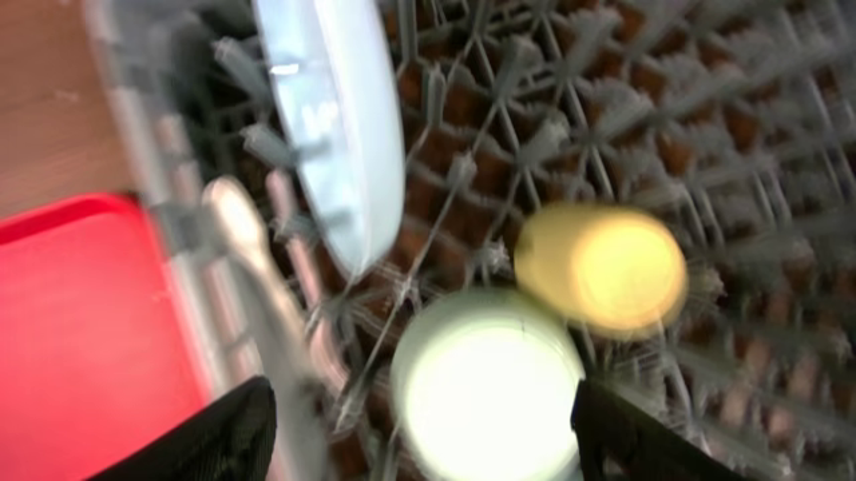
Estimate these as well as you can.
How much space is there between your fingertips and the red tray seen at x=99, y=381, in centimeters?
33.6 centimeters in a straight line.

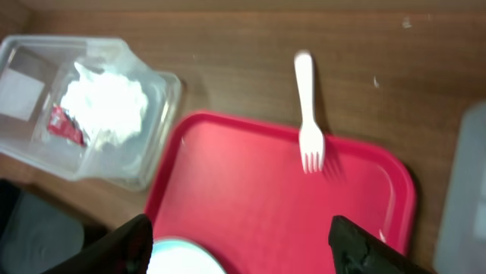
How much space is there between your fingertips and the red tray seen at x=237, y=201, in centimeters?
22.1 centimeters in a straight line.

